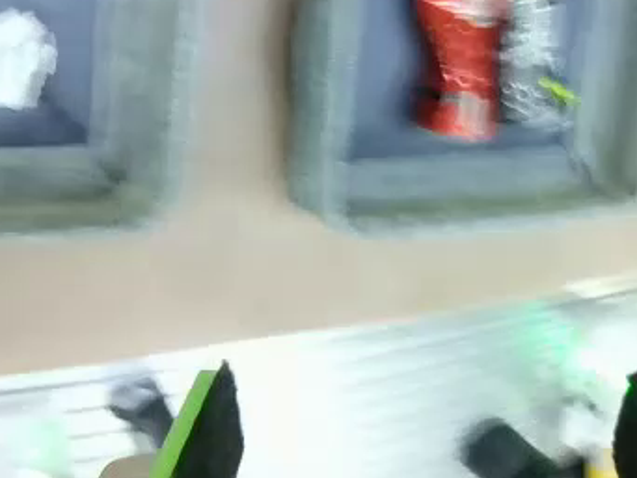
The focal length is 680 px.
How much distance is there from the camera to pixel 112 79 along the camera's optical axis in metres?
0.381

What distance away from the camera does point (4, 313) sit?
0.407 meters

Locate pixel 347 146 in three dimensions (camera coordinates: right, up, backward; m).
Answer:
(0.019, 0.063, -0.454)

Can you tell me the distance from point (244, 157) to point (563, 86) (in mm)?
233

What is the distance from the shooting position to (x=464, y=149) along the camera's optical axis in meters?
0.493

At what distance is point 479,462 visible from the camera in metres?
0.796

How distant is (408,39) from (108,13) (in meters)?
0.198

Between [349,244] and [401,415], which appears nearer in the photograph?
[349,244]

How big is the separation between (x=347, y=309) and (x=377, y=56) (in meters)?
0.189

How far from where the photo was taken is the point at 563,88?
0.460 metres

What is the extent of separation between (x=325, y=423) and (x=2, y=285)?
41.4cm

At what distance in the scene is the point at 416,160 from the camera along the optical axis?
48.1 centimetres

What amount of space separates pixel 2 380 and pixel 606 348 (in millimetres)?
699

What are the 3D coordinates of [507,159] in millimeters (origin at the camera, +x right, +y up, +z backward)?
(146, 62, -510)

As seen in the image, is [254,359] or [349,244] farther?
[254,359]

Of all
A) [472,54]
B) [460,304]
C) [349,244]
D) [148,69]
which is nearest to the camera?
[148,69]

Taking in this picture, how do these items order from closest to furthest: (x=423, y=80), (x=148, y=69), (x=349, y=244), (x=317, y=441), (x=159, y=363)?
(x=148, y=69)
(x=423, y=80)
(x=349, y=244)
(x=159, y=363)
(x=317, y=441)

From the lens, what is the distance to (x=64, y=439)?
0.597m

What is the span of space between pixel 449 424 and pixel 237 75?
54.9cm

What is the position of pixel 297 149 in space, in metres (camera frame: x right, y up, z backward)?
(-0.014, 0.056, -0.421)

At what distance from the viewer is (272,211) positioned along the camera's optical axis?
45.6 centimetres

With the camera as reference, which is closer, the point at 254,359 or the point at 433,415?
the point at 254,359

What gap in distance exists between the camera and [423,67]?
45.2 centimetres
